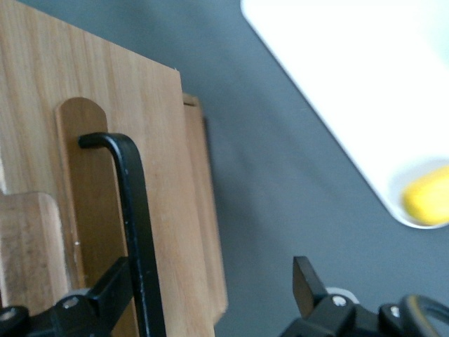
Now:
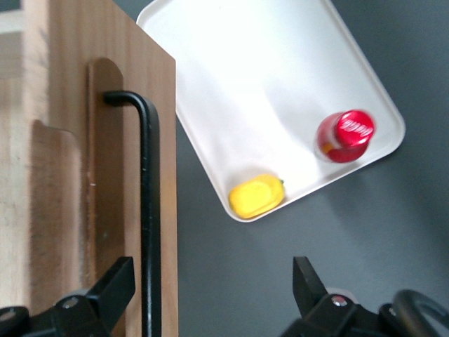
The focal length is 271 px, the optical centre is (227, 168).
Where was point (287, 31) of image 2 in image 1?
out of view
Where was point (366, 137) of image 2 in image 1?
out of view
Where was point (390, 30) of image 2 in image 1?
out of view
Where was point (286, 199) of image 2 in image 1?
out of view
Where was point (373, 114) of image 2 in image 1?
out of view
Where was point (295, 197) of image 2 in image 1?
out of view
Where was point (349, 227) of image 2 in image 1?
out of view
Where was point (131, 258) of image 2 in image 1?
on the gripper
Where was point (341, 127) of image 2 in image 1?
out of view
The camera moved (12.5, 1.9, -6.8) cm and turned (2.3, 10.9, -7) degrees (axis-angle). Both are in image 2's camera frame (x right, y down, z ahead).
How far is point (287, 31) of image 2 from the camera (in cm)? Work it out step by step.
Match in image 1: out of view, so can't triangulate
Depth by eye ≈ 39.8 cm
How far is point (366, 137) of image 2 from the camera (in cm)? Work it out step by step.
Match in image 1: out of view, so can't triangulate
Depth by eye ≈ 27.5 cm
